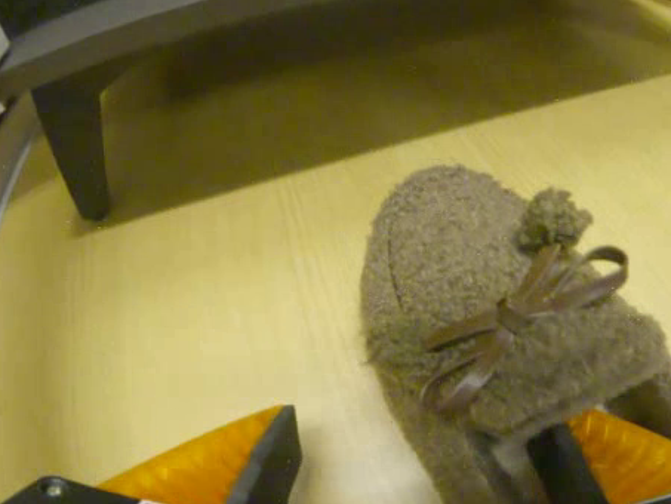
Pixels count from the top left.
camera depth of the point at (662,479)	6.8cm.
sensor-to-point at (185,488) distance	8.4cm.
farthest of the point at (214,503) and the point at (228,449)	The point at (228,449).
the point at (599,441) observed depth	9.1cm.
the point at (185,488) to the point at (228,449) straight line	1.8cm.
